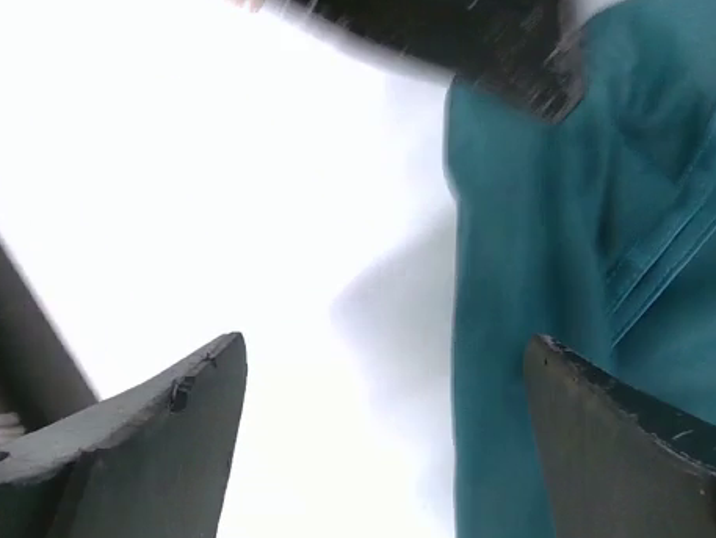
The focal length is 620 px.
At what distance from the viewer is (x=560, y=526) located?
12.0 cm

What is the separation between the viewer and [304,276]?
0.21 meters

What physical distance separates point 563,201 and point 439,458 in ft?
0.29

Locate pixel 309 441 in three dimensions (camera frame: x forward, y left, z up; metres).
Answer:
(0.211, 0.017, -0.059)

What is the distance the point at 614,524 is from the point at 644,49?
0.14 m

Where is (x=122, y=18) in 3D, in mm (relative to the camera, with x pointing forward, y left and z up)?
(227, 85, 91)

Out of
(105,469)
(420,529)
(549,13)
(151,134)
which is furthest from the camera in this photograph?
(151,134)

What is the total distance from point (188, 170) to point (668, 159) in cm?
15.7

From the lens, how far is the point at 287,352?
212 millimetres

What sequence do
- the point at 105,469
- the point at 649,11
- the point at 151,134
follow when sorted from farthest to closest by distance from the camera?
the point at 151,134, the point at 649,11, the point at 105,469

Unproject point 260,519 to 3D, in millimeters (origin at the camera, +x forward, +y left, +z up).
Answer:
(218, 35, -89)

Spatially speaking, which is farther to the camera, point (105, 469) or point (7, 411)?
point (7, 411)

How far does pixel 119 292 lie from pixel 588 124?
172 mm

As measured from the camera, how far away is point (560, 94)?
0.537ft

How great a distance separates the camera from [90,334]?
236mm

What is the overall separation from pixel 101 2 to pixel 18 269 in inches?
4.20

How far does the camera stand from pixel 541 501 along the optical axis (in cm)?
18.2

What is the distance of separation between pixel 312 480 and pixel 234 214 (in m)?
0.10

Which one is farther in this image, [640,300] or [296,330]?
[296,330]

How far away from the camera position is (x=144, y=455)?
3.62 inches

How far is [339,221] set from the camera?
8.04 inches

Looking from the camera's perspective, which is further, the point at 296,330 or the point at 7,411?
the point at 7,411

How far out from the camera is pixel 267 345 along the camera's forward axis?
214 mm
